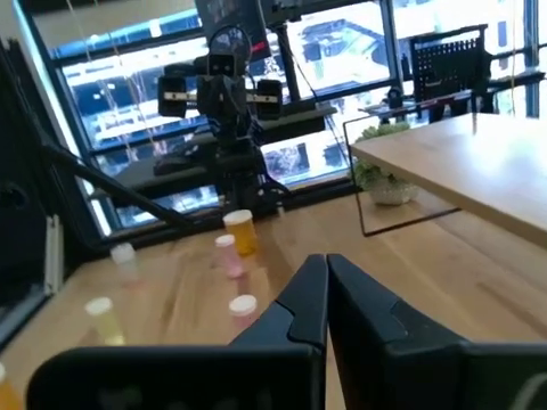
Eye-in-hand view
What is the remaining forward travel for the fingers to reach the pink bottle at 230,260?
That'd be 37.5 centimetres.

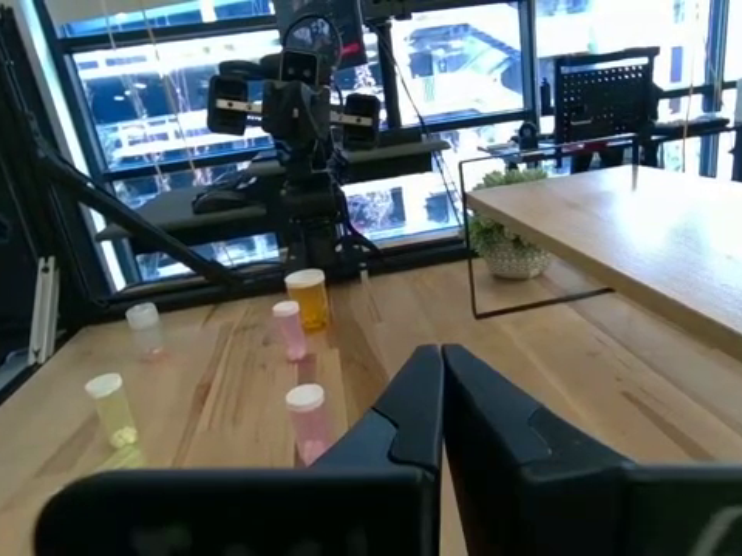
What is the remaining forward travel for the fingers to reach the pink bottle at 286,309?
That'd be 37.9 centimetres.

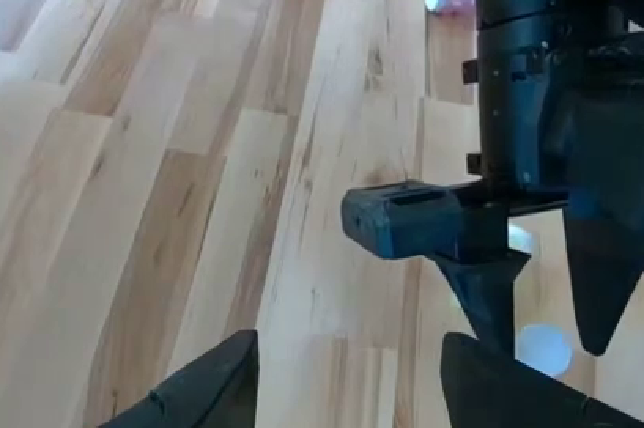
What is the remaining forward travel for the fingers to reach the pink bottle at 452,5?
That'd be 39.0 centimetres.

